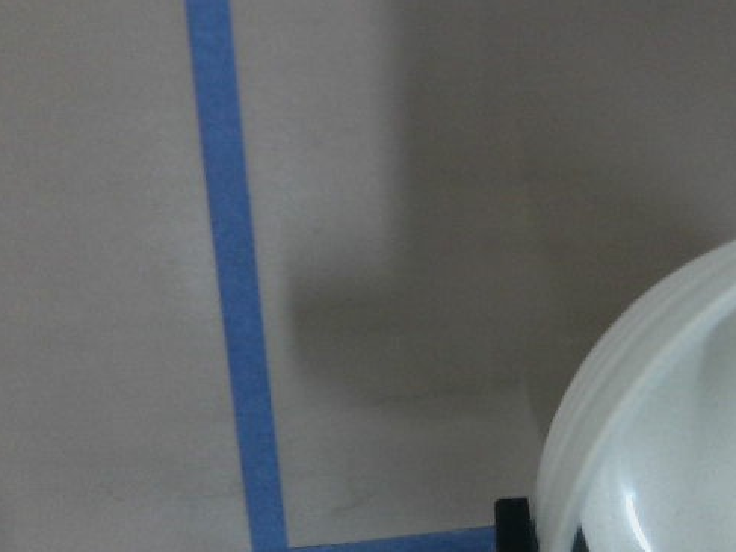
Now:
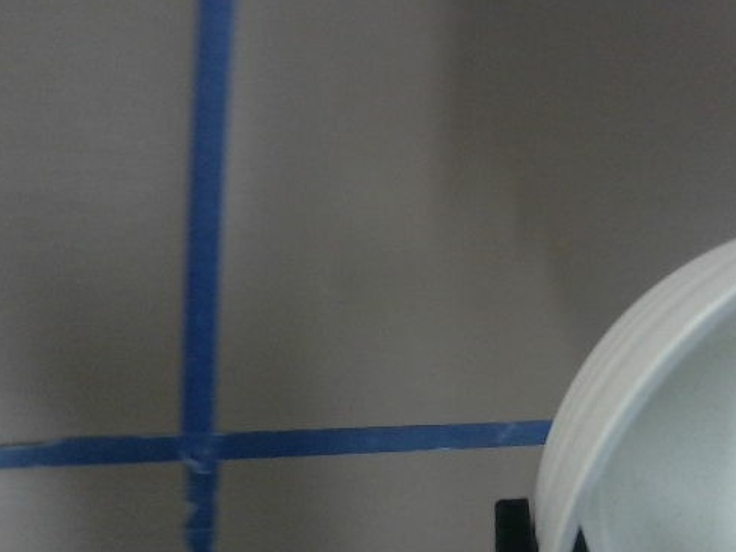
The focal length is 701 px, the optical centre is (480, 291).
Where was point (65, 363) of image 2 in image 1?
out of view
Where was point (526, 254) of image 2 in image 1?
out of view
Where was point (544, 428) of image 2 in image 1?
out of view
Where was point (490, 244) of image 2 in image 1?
out of view
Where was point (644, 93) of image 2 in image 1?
out of view
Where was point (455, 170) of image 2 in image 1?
out of view
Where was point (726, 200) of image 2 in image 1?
out of view
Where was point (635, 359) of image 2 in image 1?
moved
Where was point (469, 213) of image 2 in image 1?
out of view
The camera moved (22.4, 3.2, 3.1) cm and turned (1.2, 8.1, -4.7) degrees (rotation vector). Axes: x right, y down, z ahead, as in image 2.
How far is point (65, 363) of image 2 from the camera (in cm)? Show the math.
Match in image 1: out of view, so can't triangulate
Depth ≈ 21.2 cm
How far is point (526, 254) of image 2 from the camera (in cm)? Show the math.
Match in image 1: out of view, so can't triangulate
Depth ≈ 24.3 cm
